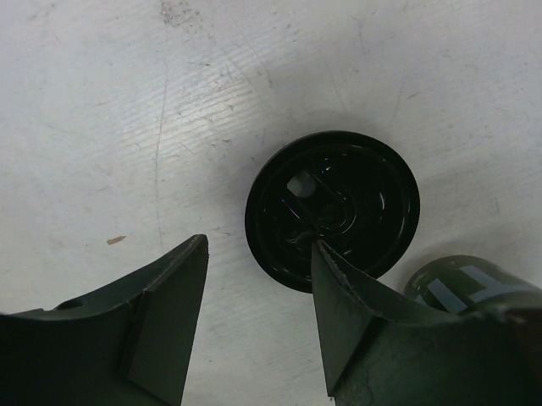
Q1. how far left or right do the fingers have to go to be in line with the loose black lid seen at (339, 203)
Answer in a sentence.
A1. The off-center distance of the loose black lid seen at (339, 203) from the gripper centerline is 4.2 centimeters to the right.

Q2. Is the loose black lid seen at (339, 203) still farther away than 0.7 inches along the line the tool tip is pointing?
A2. Yes.

